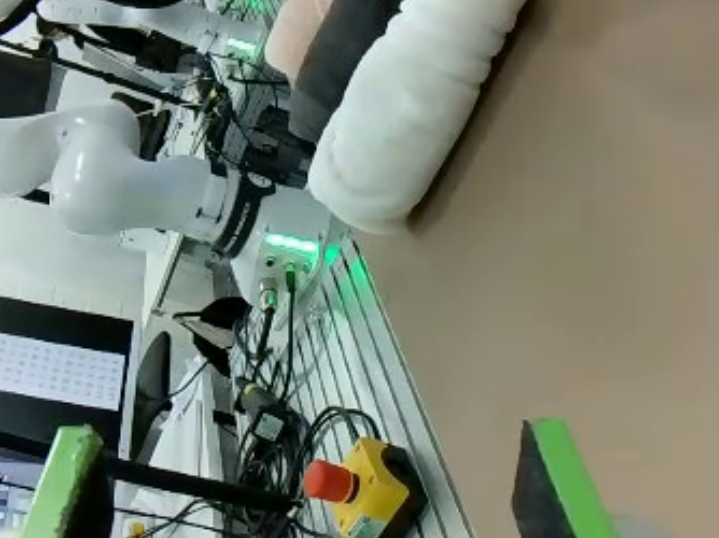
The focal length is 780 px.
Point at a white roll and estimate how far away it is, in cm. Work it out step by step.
Position in the image: (407, 100)
Endpoints: (363, 60), (468, 114)
Size in the image = √((468 − 363)² + (114 − 60)²) = 118 px
Actual size ≈ 8.3 cm
Depth = focal length × actual size / size in the image = 780 × 8.3 / 118 = 54.9 cm
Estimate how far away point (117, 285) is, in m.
4.326
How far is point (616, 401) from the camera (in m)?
0.334
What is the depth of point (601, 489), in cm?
31.9
